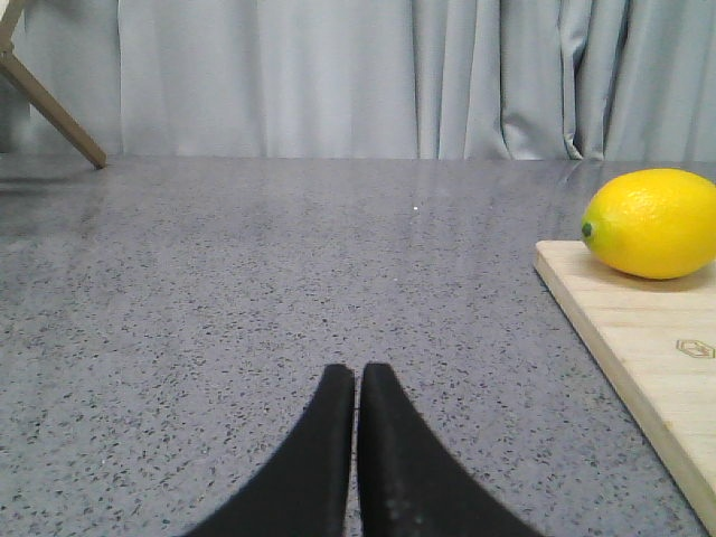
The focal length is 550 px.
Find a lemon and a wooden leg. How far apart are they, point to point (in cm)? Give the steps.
Lemon: pixel (655, 224), depth ≈ 30.0 cm
Wooden leg: pixel (50, 110), depth ≈ 53.8 cm
Difference in the image plane ≈ 47.2 cm
Depth difference = 53.8 − 30.0 = 23.8 cm
Straight-line distance = √(difference in the image plane² + depth difference²) = √(47.2² + 23.8²) = 52.9 cm
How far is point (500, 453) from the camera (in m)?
0.224
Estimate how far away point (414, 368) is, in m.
0.277
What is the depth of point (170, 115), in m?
0.679
